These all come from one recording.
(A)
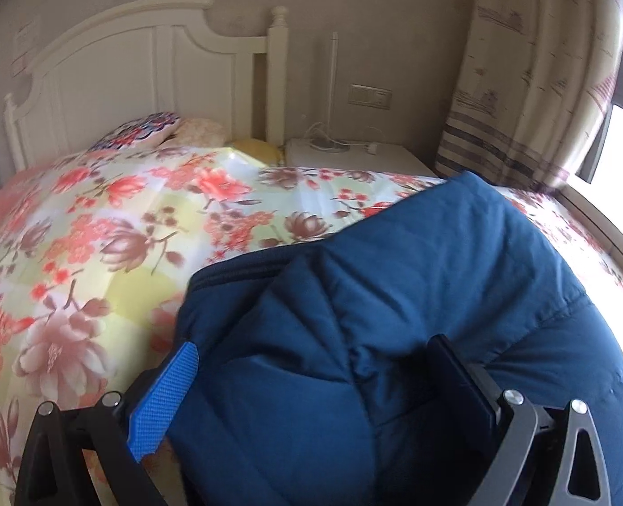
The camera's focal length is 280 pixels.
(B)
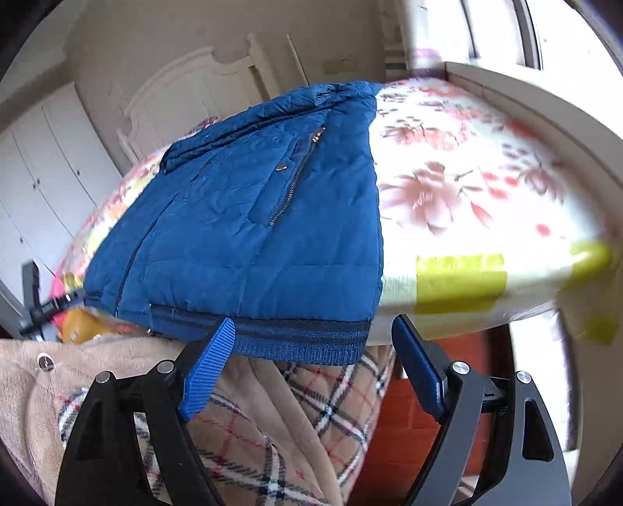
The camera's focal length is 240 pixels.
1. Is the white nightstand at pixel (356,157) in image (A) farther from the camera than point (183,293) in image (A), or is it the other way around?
white nightstand at pixel (356,157) in image (A)
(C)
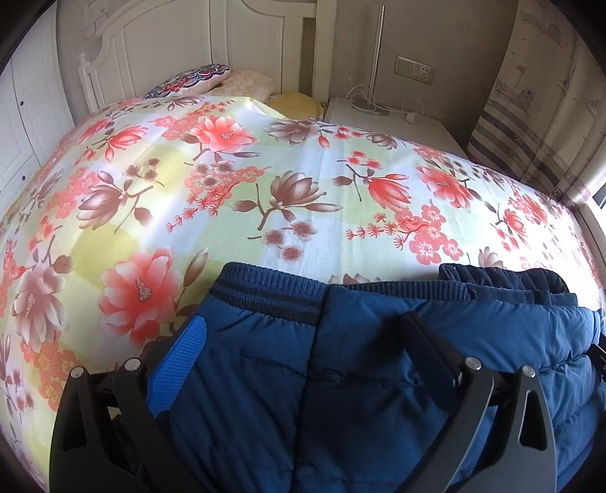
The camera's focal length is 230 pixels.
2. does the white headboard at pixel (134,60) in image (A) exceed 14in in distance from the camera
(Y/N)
Y
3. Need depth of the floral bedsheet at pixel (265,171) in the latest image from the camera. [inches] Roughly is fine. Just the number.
9
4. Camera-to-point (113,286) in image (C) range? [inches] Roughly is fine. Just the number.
5
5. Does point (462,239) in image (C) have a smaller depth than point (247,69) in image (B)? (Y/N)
Y
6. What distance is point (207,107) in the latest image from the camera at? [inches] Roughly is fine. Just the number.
10
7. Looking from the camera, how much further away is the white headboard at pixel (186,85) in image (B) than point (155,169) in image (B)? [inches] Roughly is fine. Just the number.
20
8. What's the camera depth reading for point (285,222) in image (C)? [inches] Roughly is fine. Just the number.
8
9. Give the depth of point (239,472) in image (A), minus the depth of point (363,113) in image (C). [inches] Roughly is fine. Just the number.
-25
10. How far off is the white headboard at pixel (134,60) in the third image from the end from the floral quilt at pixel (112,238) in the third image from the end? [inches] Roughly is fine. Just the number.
40
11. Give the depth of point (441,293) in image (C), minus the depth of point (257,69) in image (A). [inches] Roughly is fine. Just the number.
-28
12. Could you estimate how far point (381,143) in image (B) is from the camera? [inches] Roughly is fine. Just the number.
10
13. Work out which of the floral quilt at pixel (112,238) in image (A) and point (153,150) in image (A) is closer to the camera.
floral quilt at pixel (112,238) in image (A)
